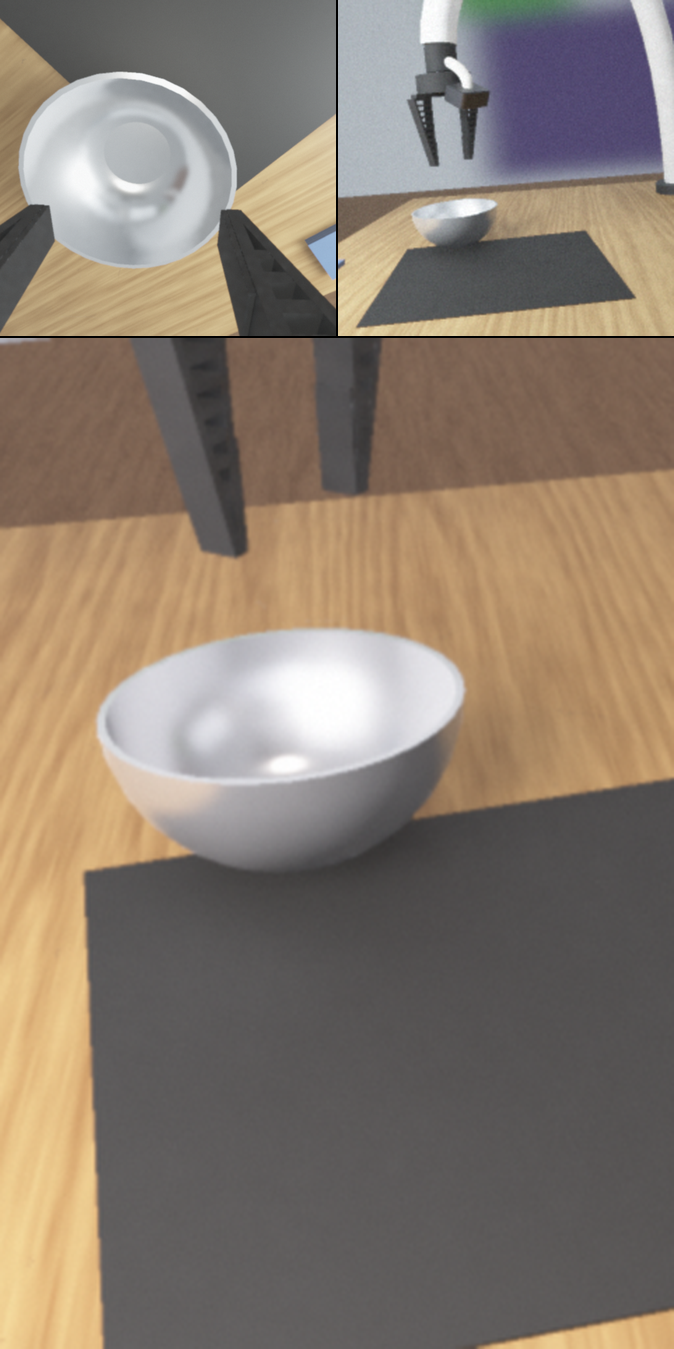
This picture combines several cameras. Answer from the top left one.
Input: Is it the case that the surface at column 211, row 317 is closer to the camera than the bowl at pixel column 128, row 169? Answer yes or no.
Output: No
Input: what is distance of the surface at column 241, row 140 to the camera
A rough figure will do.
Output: I'd say 22 cm.
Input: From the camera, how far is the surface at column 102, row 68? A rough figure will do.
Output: I'd say 20 cm.
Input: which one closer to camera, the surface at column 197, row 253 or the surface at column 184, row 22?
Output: the surface at column 184, row 22
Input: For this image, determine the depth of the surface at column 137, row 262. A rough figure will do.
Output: 20 cm or so.
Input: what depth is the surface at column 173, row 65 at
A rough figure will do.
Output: Looks like 20 cm.
